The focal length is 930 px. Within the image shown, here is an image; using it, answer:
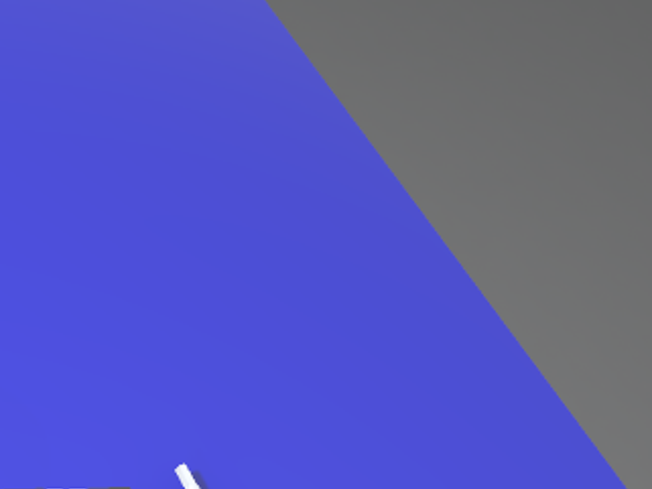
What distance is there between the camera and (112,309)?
1.368ft

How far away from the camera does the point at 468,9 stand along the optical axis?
273.0 cm

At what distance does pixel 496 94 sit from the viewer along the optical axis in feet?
8.05

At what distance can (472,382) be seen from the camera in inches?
18.04

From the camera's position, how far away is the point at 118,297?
1.389 feet

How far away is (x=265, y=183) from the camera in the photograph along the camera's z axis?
1.691 ft

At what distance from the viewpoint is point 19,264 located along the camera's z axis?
41.8 centimetres
